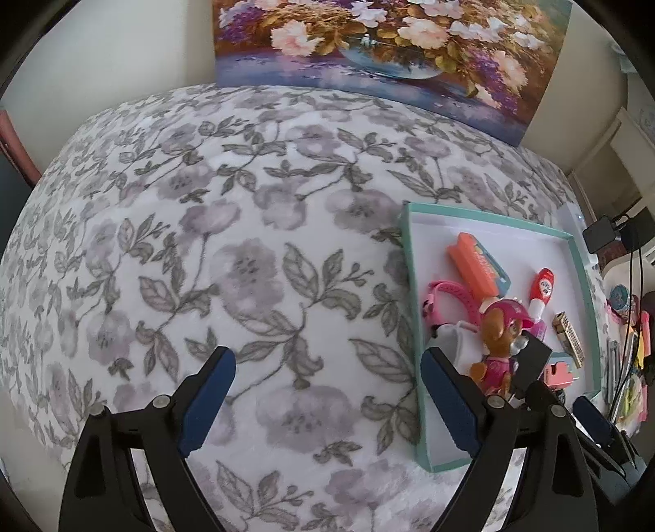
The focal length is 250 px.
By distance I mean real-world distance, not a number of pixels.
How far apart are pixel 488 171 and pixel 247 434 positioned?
43.7cm

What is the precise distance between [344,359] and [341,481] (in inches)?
4.19

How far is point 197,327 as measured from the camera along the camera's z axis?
0.634 ft

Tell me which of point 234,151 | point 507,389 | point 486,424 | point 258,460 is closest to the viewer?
point 486,424

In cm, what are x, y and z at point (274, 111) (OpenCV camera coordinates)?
(-7.8, -25.3, 30.7)

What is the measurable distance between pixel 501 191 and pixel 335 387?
1.107 ft

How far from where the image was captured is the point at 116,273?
0.203 metres

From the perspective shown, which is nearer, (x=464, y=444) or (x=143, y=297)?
(x=464, y=444)

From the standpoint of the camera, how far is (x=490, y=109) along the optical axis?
0.296m

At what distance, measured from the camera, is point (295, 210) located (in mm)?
241

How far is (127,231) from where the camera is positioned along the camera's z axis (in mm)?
222

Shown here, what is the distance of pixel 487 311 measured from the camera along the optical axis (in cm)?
14.6

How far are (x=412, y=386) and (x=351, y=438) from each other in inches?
2.58

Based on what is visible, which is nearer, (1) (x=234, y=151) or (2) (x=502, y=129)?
(1) (x=234, y=151)

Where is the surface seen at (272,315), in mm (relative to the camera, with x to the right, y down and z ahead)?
(-45, 28, 203)

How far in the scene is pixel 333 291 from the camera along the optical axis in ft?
0.701

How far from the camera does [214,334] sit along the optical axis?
0.193 meters
